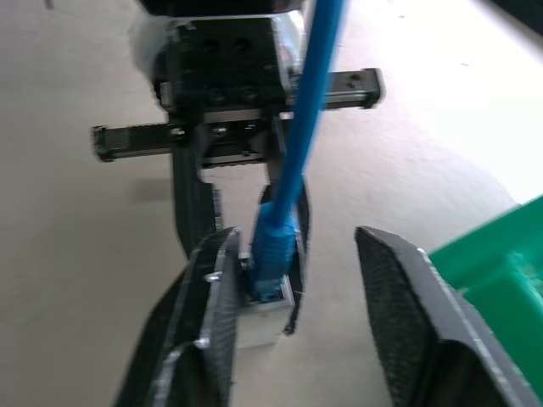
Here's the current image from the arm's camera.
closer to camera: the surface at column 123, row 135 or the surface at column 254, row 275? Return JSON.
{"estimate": "surface at column 254, row 275"}
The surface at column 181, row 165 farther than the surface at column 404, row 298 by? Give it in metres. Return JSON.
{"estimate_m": 0.048}
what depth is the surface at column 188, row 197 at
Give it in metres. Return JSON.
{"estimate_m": 0.114}
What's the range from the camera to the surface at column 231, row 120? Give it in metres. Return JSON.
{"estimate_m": 0.125}
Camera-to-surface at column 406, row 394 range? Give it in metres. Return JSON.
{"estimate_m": 0.067}
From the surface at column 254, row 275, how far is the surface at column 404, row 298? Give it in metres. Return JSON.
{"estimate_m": 0.042}
